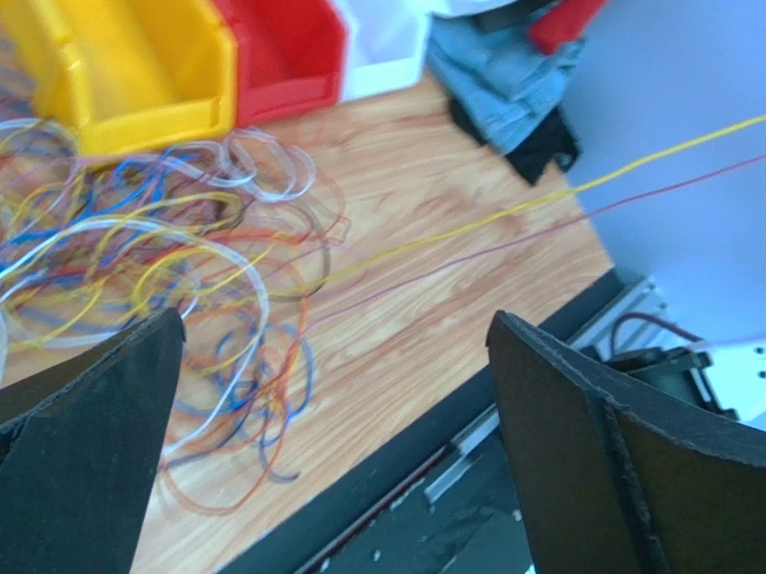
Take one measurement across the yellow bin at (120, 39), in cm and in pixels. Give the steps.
True span ≈ 14.6 cm
Edges: (12, 39), (232, 39)
Apparent span = 232 - 12 = 220 px
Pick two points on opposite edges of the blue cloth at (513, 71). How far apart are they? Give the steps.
True span ≈ 16.2 cm
Edges: (456, 18), (553, 108)
Apparent span = √((553 - 456)² + (108 - 18)²) = 132 px
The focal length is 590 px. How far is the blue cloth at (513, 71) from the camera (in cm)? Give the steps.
Depth = focal length × true span / apparent span = 590 × 16.2 / 132 = 72.4 cm
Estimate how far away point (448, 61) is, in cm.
68.0
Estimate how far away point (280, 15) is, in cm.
52.7
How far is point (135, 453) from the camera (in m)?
0.115
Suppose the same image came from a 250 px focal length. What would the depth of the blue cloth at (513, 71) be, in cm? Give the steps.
Depth = focal length × true span / apparent span = 250 × 16.2 / 132 = 30.7 cm
